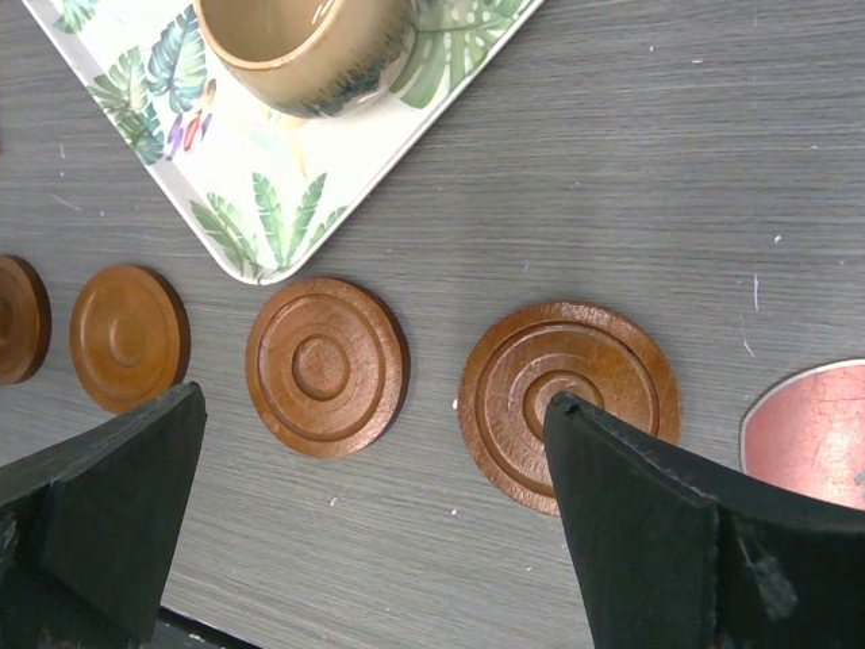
Measured along the approach axis, the fingertips are short of the ringed wooden coaster at pixel 566,345 by 0.101 metres.
Of the dark brown coaster at pixel 129,318 and the glossy glazed tan cup at pixel 315,53, the manipulator's fingertips sit nearer to the glossy glazed tan cup.
The side of the gripper that the ringed wooden coaster at pixel 566,345 is on is the right.
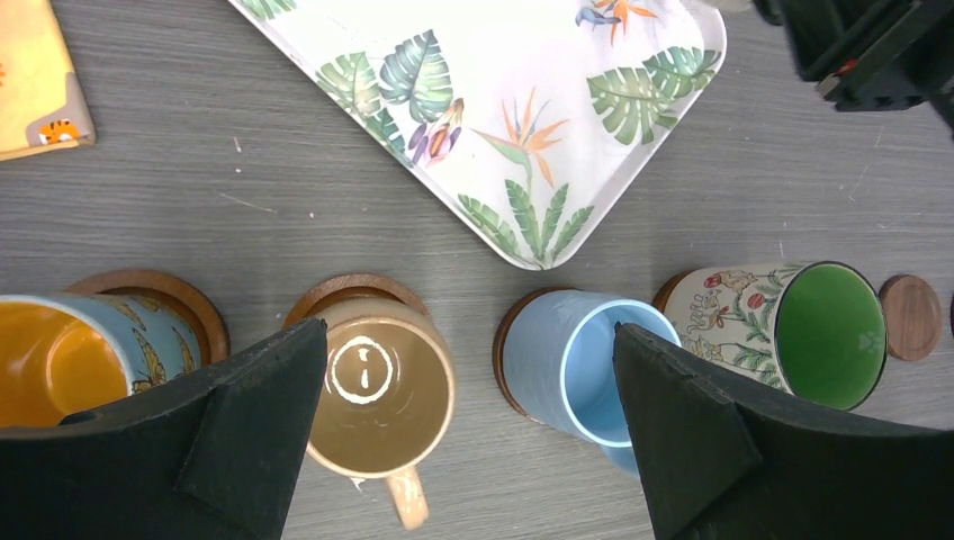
Measured along the approach axis, the fingertips are short of the light blue ribbed mug at pixel 555,374 by 0.059 metres.
The side of the gripper that the dark brown wooden disc at pixel 356,286 is on is the left.
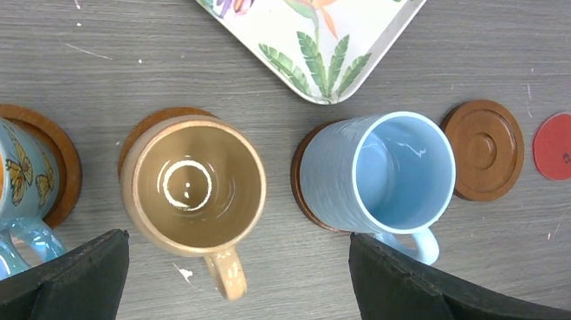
Measured along the approach axis, the fingertips are short of the tan cup at pixel 191,171 by 0.134 metres.
The side of the gripper that the tan cup at pixel 191,171 is on is the left.
